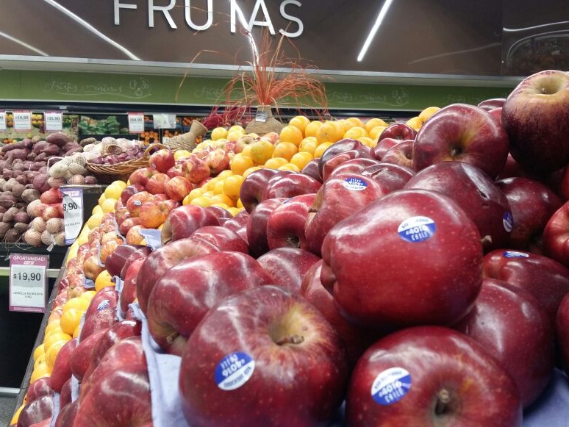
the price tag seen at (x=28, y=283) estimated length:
0.7 feet.
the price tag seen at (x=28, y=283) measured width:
0.5 feet.
